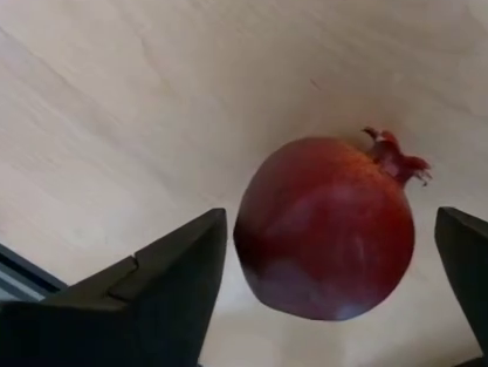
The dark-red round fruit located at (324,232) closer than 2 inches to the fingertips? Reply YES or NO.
YES
